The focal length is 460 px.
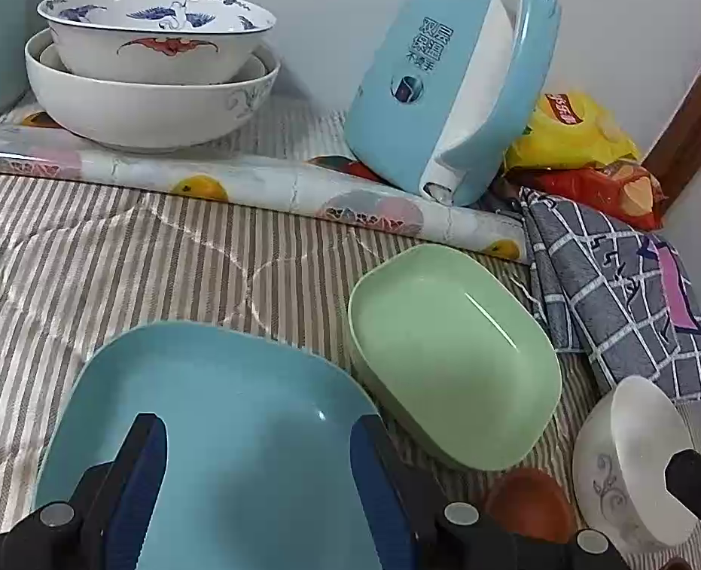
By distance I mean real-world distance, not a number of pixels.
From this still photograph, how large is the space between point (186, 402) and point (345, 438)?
7.9cm

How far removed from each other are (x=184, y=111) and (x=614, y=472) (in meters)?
0.33

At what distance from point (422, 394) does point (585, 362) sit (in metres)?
0.18

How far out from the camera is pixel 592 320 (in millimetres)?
321

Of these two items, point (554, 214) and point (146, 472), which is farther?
point (554, 214)

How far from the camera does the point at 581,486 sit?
24.6cm

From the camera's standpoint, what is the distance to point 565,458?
286mm

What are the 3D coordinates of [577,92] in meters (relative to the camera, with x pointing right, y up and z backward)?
(0.273, 0.220, -0.460)

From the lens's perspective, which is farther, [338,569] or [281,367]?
[281,367]

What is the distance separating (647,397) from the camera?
0.28 m

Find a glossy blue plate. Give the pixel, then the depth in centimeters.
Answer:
[235, 493], 18.7 centimeters

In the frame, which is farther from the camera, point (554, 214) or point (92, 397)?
point (554, 214)

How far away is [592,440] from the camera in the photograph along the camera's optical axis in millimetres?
250

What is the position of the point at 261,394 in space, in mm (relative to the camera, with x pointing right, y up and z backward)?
(-42, -53, -216)

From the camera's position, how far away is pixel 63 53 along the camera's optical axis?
0.24 metres

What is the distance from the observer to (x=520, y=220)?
0.39 metres

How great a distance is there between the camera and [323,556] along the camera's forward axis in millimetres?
180

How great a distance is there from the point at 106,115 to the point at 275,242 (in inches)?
5.46
